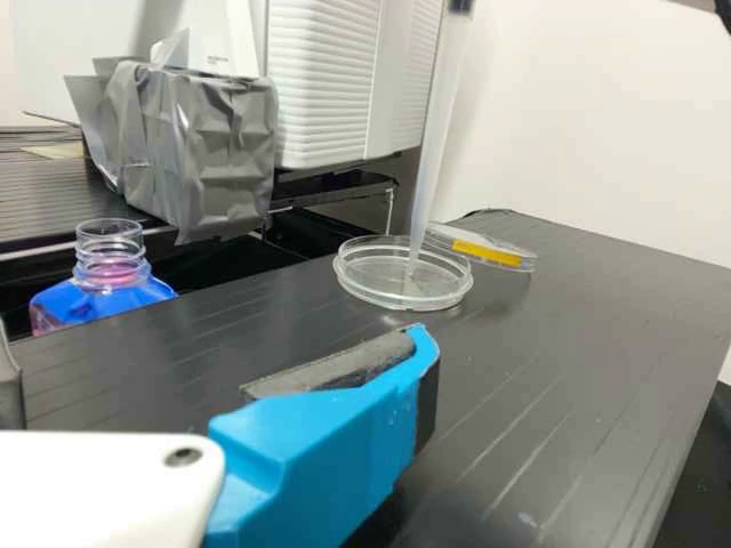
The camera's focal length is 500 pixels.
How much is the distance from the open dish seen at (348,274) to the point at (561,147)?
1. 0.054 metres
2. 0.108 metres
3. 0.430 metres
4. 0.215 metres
3. 0.430 metres
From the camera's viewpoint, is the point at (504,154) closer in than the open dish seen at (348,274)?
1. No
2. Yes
1. No
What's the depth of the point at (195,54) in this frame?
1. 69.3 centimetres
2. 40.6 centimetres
2. 40.6 centimetres
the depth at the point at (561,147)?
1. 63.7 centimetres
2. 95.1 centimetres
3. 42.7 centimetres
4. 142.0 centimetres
1. 63.7 centimetres
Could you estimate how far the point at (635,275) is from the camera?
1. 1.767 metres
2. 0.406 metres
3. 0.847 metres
2. 0.406 metres
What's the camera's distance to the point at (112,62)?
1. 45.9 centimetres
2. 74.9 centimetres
1. 45.9 centimetres
